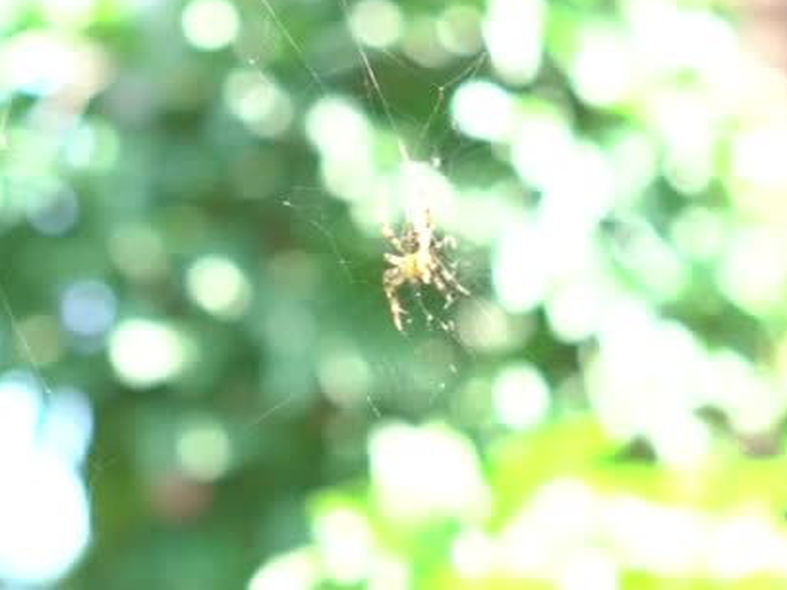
Depth estimate for pixel <323, 327>, please. [inches] Roughly is fine. 20
Find the distance between the spider located at <418, 264> and the camera. [inches] Roughly is fine. 21
Please report the distance between the lens and pixel <101, 10>. [inches] Roughly is fine. 21
What's the distance from my viewpoint to pixel <341, 324>? [inches] Roughly is fine. 21
Does pixel <430, 308> lie beyond 10 in of the camera? Yes
